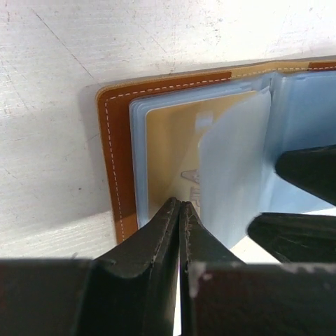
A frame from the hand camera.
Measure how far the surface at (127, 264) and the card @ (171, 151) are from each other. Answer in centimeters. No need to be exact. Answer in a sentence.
A string stretched from the surface at (127, 264) to the card @ (171, 151) would measure 7 cm.
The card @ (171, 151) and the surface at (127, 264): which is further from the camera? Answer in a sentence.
Of the two, the card @ (171, 151) and the surface at (127, 264), the farther is the card @ (171, 151).
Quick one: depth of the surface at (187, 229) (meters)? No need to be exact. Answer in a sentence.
Relative to the camera, the surface at (187, 229) sits at a depth of 0.10 m.
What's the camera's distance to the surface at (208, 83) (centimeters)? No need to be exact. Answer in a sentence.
The surface at (208, 83) sits 13 cm from the camera.
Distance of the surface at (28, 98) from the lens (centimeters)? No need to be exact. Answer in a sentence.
The surface at (28, 98) lies at roughly 11 cm from the camera.
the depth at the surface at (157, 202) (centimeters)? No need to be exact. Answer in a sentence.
Looking through the camera, the surface at (157, 202) is about 15 cm away.
